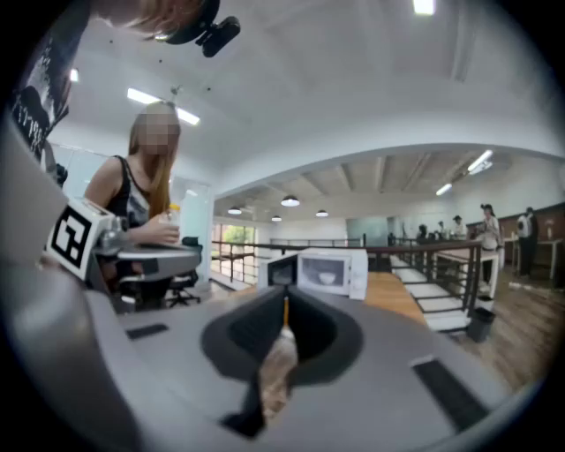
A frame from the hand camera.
**What distance separates point <387, 236> from the microwave @ <325, 272>, in m? No need to be exact.**
5.2 m

**From point <191, 220>, how far is point <261, 201>, in m? No need to be exact.**
3.6 m

**How far off is the microwave @ <325, 272> from whoever took this picture, in m? No need to be exact.**
0.8 m

